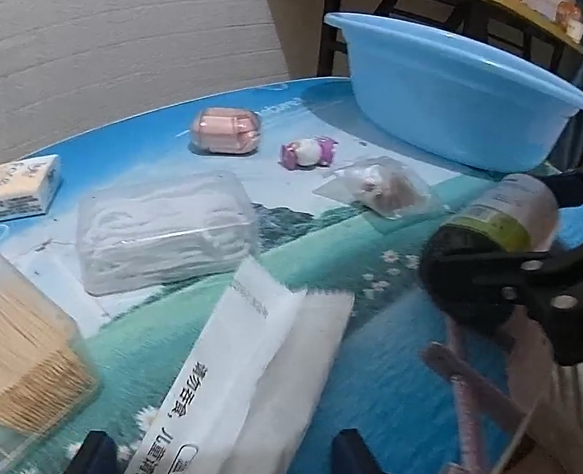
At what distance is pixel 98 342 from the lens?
143 mm

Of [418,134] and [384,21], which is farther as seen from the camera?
[384,21]

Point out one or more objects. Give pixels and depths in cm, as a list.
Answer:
- long white packet (217,465): 10.5 cm
- toothpick box (2,360): 11.6 cm

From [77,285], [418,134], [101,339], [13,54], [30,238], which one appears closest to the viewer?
[101,339]

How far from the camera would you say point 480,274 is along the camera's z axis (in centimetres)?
14.3

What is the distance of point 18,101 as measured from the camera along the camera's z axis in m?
0.644

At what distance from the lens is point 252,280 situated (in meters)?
0.169

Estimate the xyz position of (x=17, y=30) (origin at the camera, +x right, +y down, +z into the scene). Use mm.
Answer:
(-465, -419, 573)

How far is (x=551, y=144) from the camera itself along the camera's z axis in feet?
0.988

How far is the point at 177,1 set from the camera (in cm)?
77.8

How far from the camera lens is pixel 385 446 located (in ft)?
0.397

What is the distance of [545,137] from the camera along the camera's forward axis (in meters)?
0.284

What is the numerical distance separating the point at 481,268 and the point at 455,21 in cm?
90.1

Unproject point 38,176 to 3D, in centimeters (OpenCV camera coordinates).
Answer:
(-14.3, -4.2, 20.7)

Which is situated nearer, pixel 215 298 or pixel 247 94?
pixel 215 298

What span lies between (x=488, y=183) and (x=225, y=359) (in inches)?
10.30

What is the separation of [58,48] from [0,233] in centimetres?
64.7

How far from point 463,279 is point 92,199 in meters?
0.166
